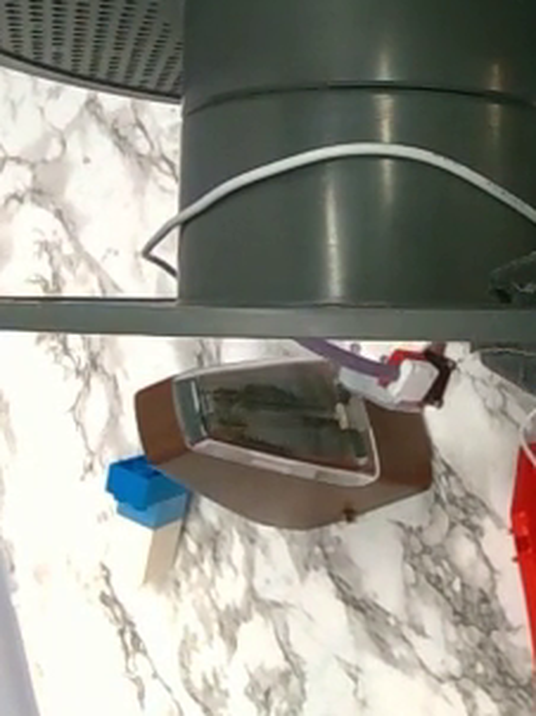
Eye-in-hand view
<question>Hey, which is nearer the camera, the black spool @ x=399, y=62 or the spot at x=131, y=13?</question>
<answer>black spool @ x=399, y=62</answer>
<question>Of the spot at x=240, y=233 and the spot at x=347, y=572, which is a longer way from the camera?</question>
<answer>spot at x=347, y=572</answer>
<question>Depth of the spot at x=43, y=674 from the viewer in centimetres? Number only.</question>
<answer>69.6</answer>
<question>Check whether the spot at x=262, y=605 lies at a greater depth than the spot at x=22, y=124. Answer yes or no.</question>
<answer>No</answer>
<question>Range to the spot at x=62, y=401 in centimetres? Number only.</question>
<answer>73.3</answer>
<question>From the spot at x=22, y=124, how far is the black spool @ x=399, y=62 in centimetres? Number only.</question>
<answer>71.2</answer>
